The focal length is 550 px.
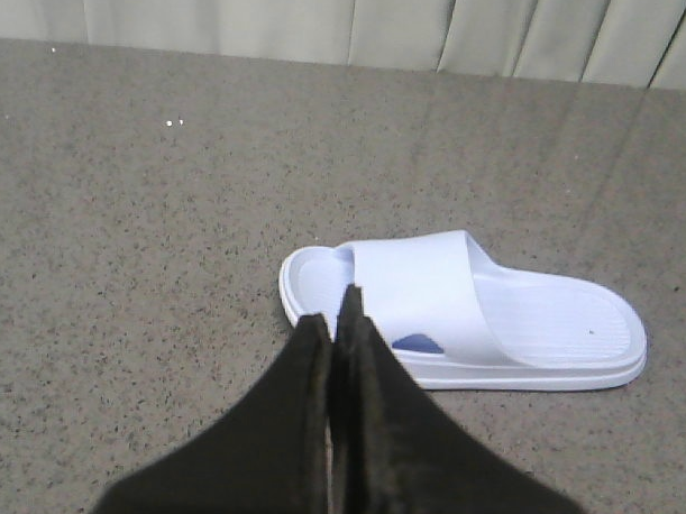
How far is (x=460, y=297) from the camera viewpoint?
322mm

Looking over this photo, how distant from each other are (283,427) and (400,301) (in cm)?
25.7

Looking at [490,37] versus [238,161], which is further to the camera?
[490,37]

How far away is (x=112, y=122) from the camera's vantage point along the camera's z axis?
0.530 metres

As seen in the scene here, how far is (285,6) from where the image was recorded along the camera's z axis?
634 millimetres

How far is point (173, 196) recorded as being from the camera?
452 millimetres

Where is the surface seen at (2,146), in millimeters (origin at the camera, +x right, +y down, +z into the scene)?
(-298, -97, 481)

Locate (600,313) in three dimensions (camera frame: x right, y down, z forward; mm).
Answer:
(169, 37, 368)

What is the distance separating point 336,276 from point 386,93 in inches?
13.40

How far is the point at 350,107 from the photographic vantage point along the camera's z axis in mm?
605

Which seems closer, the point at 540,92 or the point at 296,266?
the point at 296,266

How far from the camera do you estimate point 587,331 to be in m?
0.360

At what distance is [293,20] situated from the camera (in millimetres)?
646

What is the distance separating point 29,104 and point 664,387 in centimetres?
59.1

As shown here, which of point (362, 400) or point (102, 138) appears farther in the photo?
point (102, 138)

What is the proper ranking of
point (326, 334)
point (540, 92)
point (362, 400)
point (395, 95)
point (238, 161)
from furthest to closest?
point (540, 92), point (395, 95), point (238, 161), point (326, 334), point (362, 400)

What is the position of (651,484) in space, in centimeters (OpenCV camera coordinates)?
(16.6, 12.2, 30.5)

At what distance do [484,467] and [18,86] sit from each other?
0.641 m

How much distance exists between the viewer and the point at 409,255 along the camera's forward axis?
348mm

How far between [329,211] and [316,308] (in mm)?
130

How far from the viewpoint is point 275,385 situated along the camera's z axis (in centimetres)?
8.9

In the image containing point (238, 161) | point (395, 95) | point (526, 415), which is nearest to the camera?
point (526, 415)

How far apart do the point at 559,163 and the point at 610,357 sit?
268 mm
